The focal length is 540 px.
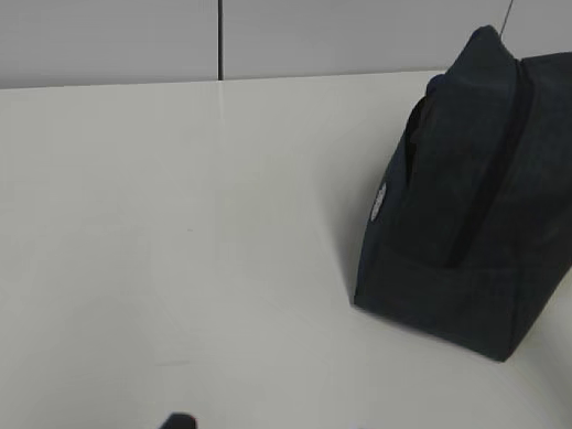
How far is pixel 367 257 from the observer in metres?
0.40

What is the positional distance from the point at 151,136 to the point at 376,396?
34.3cm

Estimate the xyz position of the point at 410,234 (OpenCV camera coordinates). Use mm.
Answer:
(83, 13, 368)

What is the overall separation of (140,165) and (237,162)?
0.10 m

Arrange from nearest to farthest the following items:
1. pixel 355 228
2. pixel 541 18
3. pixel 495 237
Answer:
pixel 495 237, pixel 355 228, pixel 541 18

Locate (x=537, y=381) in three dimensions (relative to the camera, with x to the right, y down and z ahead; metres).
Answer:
(0.174, 0.115, 0.395)

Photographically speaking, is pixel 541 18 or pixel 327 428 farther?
pixel 541 18

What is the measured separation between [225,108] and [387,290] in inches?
12.03

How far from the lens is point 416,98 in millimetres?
641

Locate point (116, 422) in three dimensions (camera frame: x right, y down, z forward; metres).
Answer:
(-0.109, 0.133, 0.351)

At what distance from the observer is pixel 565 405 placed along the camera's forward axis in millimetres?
383

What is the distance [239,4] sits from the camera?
598 millimetres

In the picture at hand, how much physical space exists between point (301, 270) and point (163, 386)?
0.14m

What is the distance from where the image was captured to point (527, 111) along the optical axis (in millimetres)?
317

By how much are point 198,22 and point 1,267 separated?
33.8 cm

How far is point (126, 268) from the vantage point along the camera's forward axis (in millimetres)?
439

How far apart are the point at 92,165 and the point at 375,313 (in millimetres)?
304

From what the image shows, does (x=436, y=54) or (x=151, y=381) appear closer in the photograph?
(x=151, y=381)

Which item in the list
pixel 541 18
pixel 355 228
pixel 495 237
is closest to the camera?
pixel 495 237

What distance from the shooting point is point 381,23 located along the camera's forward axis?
0.65 meters

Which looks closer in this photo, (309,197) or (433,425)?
(433,425)

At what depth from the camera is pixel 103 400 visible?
1.185ft

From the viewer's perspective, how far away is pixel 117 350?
388 millimetres
